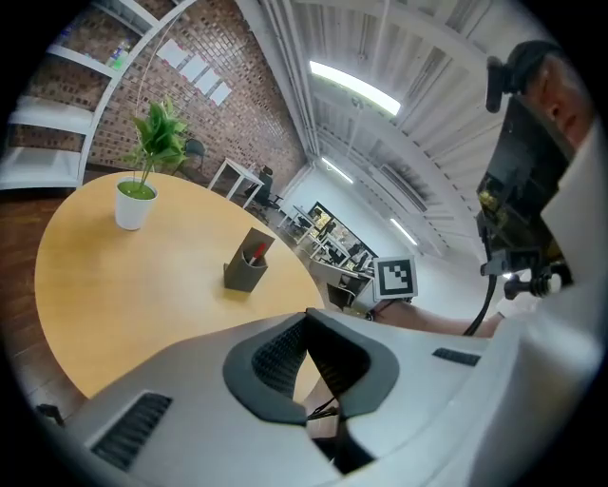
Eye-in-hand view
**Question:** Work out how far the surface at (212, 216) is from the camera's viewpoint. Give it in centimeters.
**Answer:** 54.6 centimeters

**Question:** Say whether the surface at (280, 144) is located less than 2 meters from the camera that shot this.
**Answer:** No

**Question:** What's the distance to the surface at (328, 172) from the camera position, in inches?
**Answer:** 185.2 inches

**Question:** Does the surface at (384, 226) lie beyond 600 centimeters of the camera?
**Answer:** No

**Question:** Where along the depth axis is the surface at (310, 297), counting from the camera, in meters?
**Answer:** 0.610 meters

